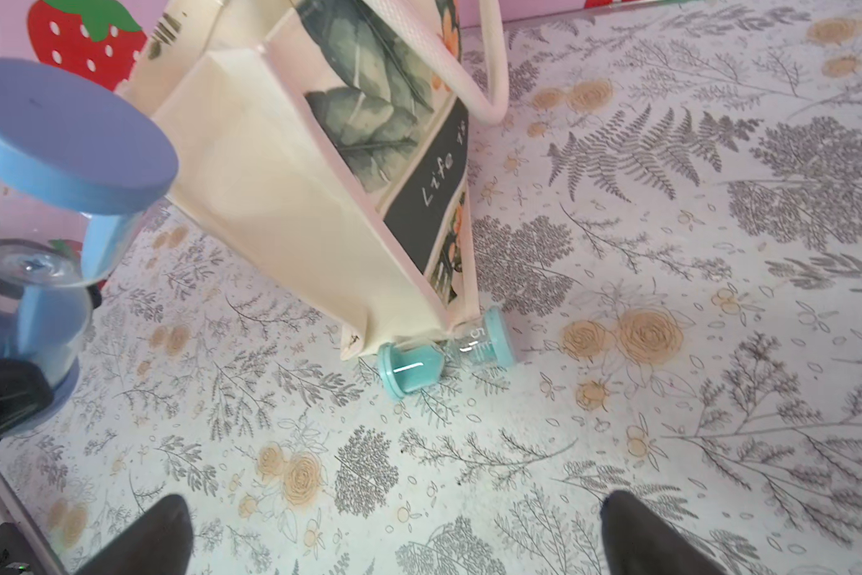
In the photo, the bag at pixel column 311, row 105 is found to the left of the gripper.
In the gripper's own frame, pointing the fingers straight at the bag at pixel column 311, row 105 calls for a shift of 42 mm left and 69 mm up.
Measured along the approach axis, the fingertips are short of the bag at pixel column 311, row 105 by 155 mm.
